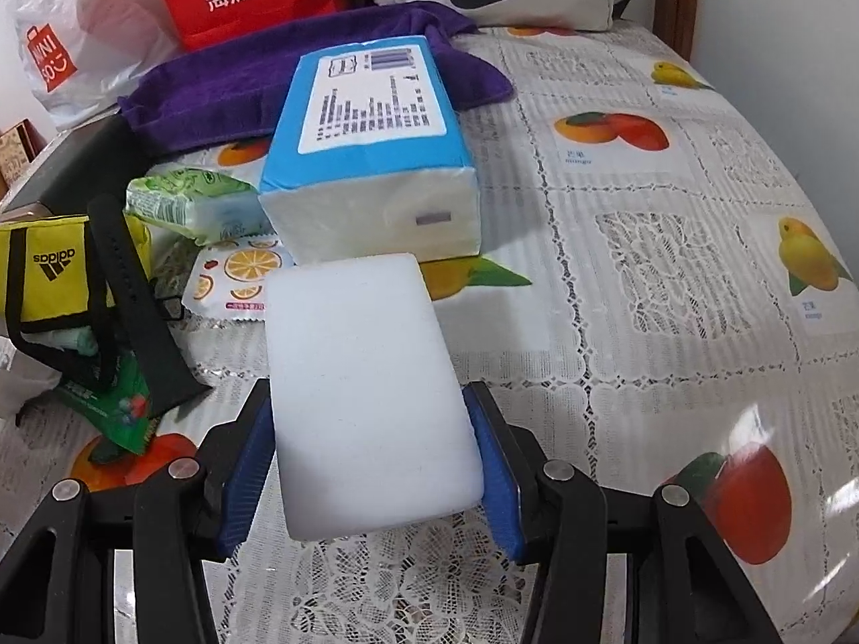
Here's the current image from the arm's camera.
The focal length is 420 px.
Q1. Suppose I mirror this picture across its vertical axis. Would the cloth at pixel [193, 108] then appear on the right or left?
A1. right

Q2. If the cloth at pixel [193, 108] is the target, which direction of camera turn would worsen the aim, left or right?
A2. right

